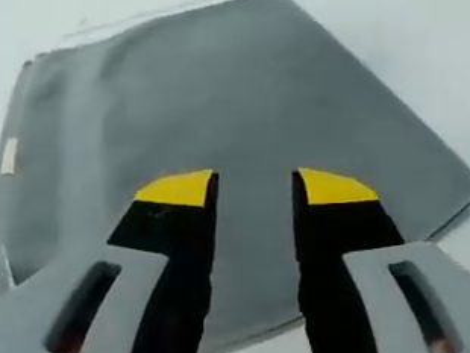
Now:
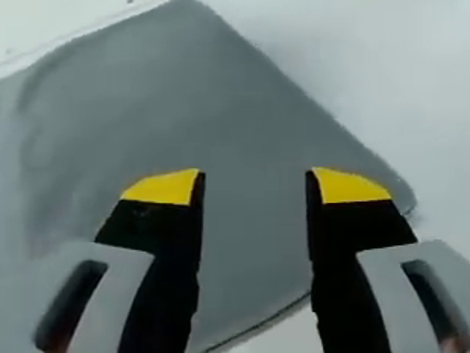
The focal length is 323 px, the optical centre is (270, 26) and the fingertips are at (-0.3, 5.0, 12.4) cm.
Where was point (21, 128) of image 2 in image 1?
[104, 97]
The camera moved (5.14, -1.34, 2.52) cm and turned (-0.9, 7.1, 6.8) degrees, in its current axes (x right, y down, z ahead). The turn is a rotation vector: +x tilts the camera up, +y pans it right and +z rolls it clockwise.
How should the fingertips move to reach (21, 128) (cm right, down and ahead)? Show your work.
Same point in image 1: (104, 97)
Lens distortion: too large to triangulate
Depth by eye ≈ 23.3 cm
Right of the camera ≈ -24.2 cm
Down from the camera ≈ 9.9 cm
Offset = (right, down, depth) − fingertips = (-24.2, 9.9, 23.3) − (-0.3, 5.0, 12.4) = (-23.9, 4.9, 10.9) cm
Would closing now pinch that exact spot? no
